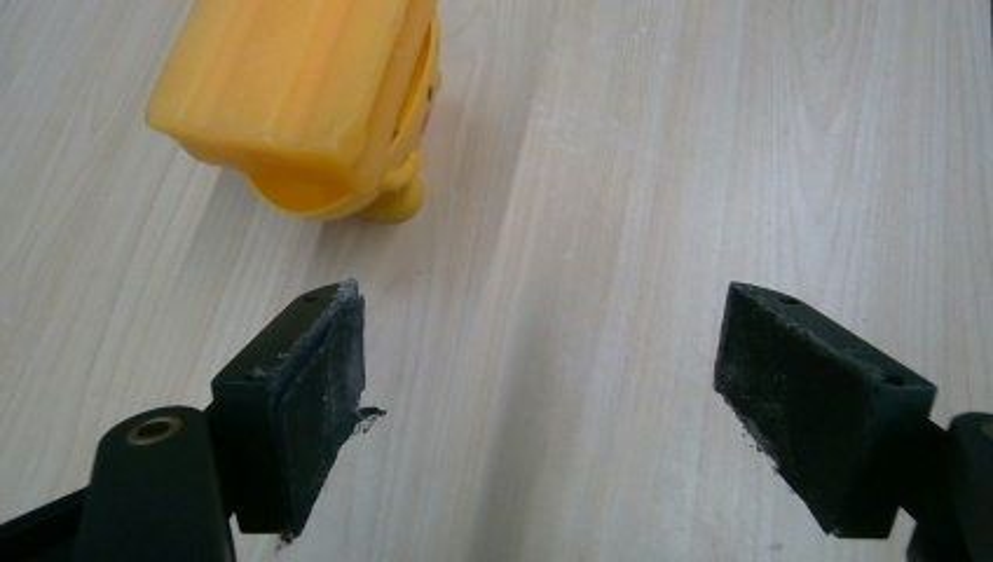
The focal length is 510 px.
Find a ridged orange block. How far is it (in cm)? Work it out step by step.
Pixel: (298, 85)
Endpoints: (148, 111), (429, 111)
Size in the image = 429 - 148 = 281 px
Real size ≈ 9.0 cm
Depth = focal length · real size / size in the image = 510 · 9.0 / 281 = 16.3 cm
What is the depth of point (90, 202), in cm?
25.2
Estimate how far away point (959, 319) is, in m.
0.196
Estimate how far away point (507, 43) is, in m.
0.252
